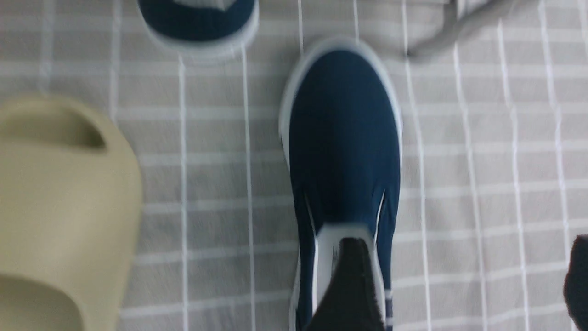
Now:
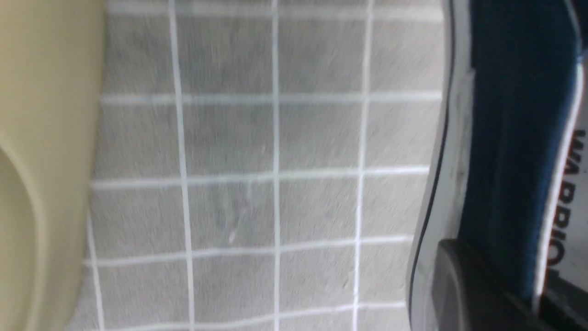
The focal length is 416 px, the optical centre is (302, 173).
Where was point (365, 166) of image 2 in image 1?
hidden
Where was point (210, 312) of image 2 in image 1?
out of view
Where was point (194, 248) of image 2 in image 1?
out of view
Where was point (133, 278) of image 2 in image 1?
out of view
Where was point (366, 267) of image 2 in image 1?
out of view
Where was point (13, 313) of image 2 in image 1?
out of view
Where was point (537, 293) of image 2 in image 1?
on the gripper
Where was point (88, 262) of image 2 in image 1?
out of view
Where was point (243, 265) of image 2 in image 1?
out of view
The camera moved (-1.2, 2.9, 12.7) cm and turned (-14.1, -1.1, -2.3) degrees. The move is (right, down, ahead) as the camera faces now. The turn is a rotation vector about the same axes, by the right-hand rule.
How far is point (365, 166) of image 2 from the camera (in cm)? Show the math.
Match in image 1: hidden, so can't triangulate
Depth ≈ 23.3 cm
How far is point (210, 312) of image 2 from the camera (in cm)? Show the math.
Match in image 1: out of view, so can't triangulate
Depth ≈ 23.7 cm
